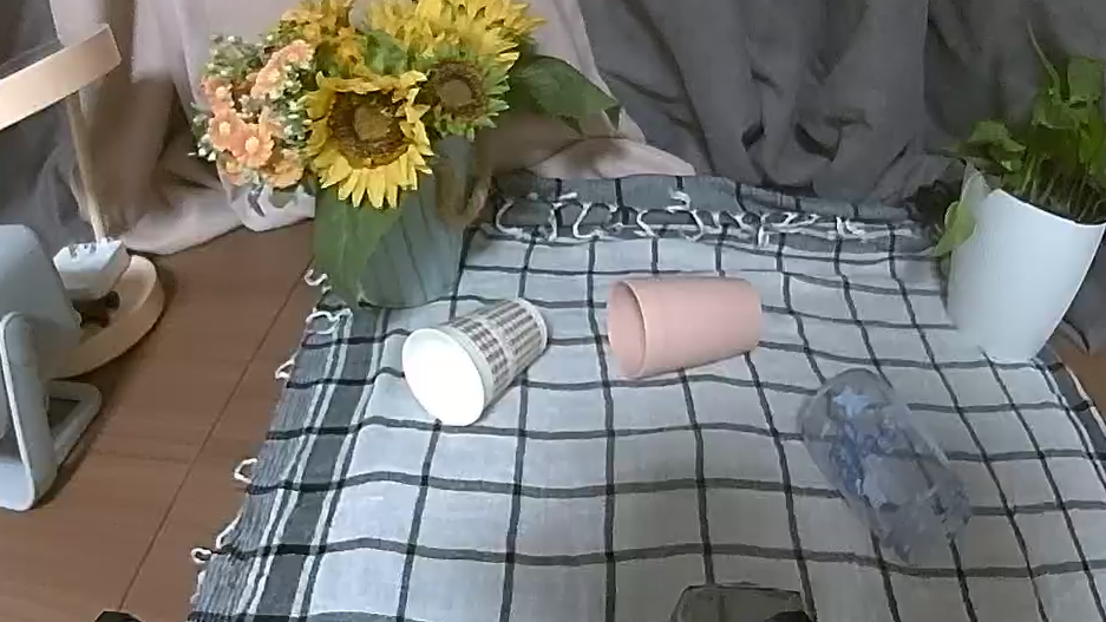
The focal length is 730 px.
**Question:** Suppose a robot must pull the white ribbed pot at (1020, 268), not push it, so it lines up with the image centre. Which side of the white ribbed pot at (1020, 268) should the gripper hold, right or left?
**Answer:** Left

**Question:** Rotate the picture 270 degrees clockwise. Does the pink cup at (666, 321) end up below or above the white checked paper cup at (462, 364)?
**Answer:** Above

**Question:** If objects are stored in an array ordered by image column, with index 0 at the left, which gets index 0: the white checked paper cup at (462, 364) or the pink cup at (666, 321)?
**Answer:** The white checked paper cup

